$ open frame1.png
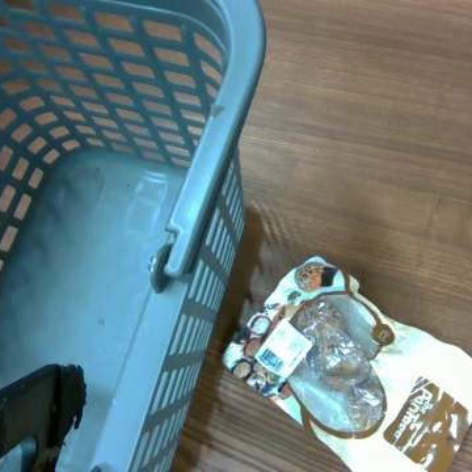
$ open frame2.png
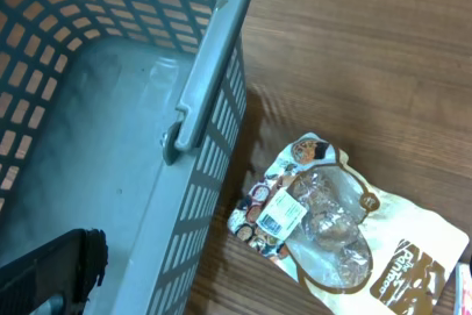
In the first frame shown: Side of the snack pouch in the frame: right.
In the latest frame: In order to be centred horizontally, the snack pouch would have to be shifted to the left.
